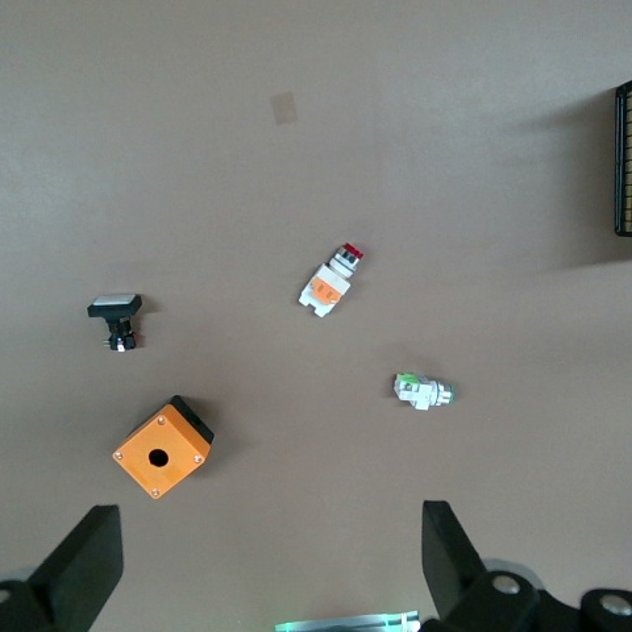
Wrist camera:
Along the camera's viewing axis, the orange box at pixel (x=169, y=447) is five hundred fifty-seven millimetres out.
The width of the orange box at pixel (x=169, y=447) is ninety-six millimetres.
